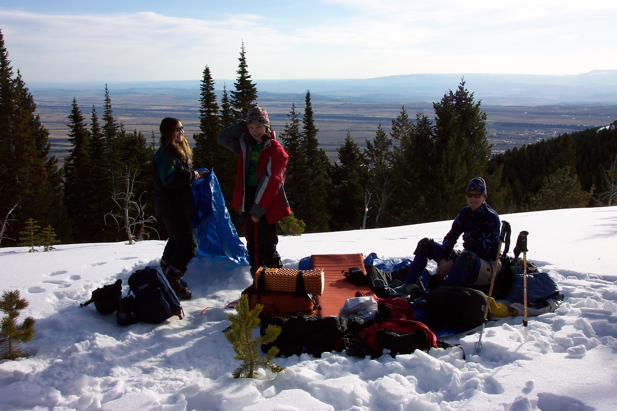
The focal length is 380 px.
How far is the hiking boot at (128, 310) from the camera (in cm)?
343.9
